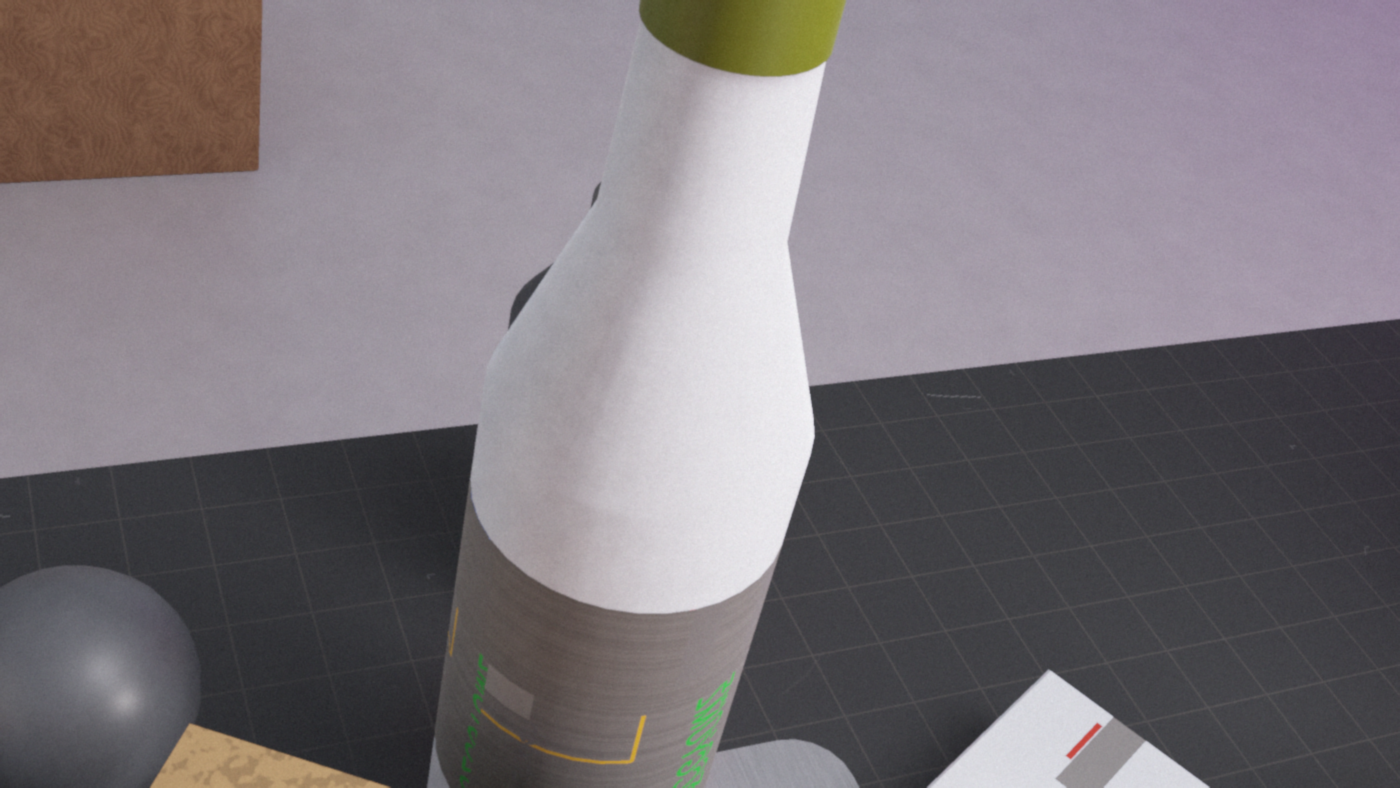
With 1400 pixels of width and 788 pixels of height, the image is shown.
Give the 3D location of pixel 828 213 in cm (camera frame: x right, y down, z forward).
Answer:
(15.7, -22.0, 202.3)

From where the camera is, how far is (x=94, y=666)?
338mm

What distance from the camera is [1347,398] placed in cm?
58.6

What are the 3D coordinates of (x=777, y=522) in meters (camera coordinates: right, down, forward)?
(0.014, 0.023, 0.294)

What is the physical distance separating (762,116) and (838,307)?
164.1 centimetres

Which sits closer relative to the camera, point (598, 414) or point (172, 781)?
point (598, 414)

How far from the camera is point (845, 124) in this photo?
219.4 centimetres

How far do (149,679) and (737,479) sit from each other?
14.6 cm

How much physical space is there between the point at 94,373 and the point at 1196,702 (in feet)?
4.33

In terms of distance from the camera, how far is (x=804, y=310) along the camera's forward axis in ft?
6.11

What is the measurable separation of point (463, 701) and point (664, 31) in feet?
0.49

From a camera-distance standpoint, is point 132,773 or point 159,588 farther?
point 159,588

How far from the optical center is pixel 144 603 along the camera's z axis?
355 mm

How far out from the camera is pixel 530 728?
0.31 metres

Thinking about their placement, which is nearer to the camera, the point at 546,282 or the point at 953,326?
the point at 546,282

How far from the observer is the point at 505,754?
1.059 ft

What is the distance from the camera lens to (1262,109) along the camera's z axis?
8.081ft

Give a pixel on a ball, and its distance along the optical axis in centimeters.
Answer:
(91,680), 33.8 centimeters
